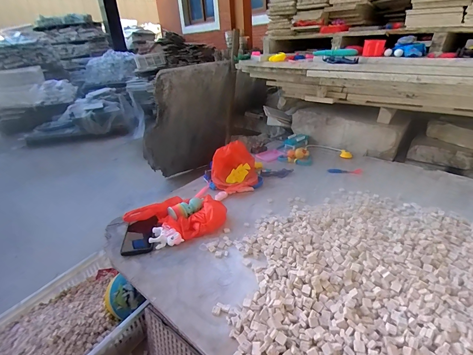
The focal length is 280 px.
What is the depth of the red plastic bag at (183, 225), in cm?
83.6
